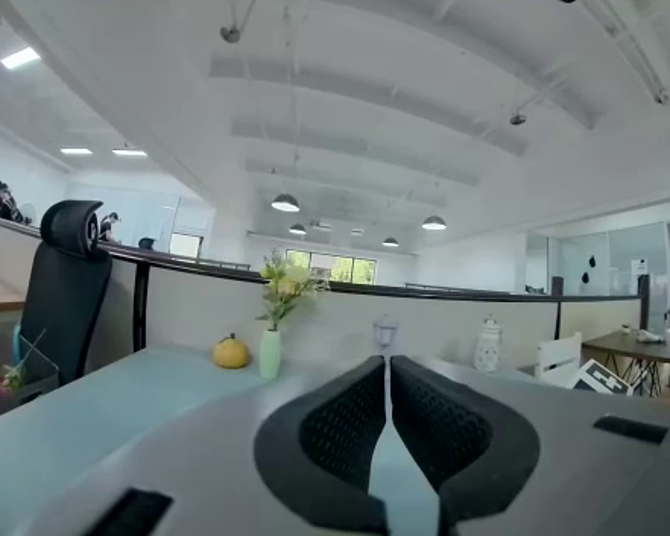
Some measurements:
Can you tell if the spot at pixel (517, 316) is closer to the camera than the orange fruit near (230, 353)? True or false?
false
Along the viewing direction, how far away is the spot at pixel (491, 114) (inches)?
99.6 in.
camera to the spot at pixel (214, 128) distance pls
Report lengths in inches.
It's about 132.5 in away.
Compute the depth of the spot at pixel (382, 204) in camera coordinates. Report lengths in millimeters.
Estimated at 5889 mm.
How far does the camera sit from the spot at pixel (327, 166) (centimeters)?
It's about 482.5 cm away.
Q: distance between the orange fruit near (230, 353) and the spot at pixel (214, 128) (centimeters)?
Around 413.7 cm, point to point.
